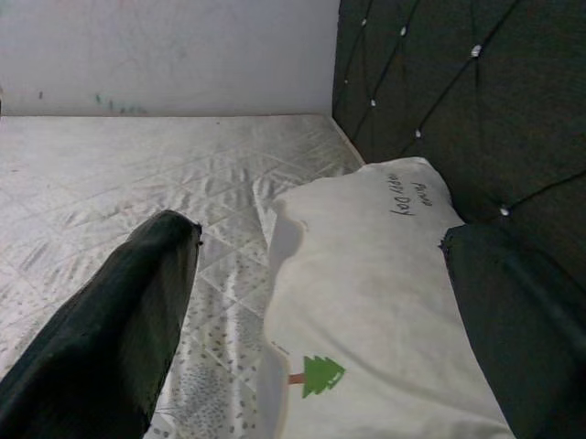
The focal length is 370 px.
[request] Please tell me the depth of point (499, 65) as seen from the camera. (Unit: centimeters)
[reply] Roughly 51.4 cm
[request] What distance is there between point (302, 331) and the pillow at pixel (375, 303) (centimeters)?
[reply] Roughly 8.3 cm
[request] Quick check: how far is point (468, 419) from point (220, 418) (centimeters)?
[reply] Roughly 28.3 cm
